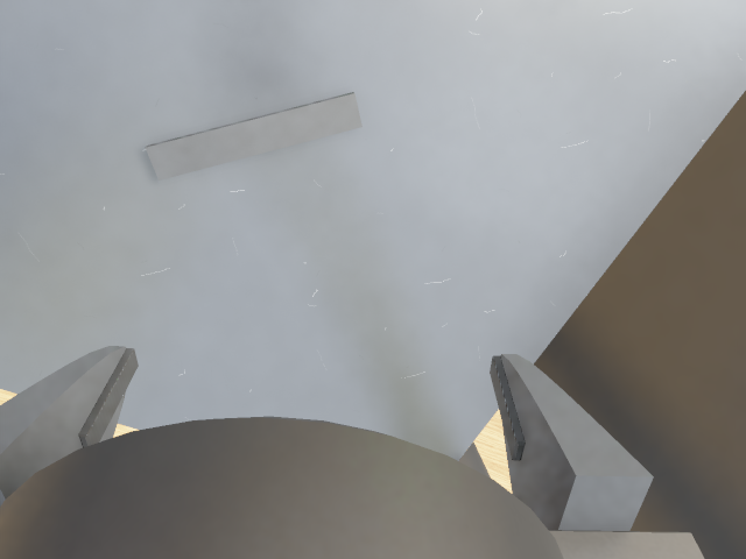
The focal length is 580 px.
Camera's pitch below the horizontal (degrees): 61°
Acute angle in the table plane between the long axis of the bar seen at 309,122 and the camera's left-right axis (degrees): 12°
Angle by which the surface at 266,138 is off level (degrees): 0°
